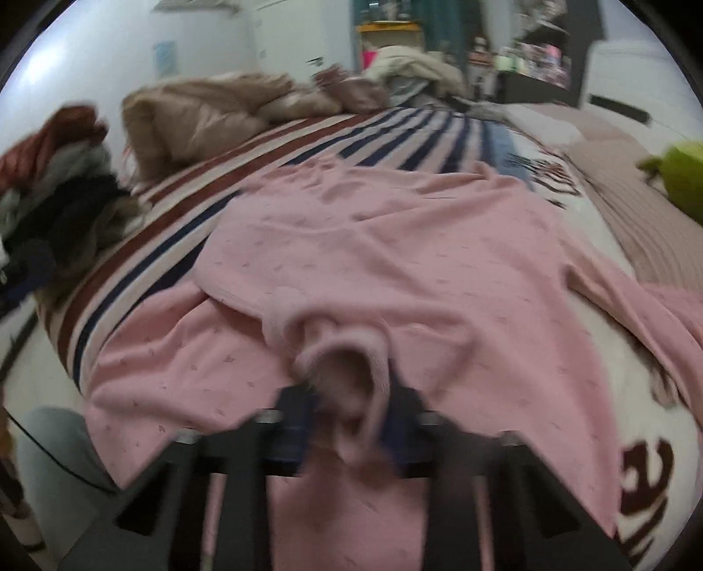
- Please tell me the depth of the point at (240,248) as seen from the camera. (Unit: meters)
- 0.208 meters
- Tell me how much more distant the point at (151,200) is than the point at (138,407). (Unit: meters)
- 0.291 meters
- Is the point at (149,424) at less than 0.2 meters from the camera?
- yes
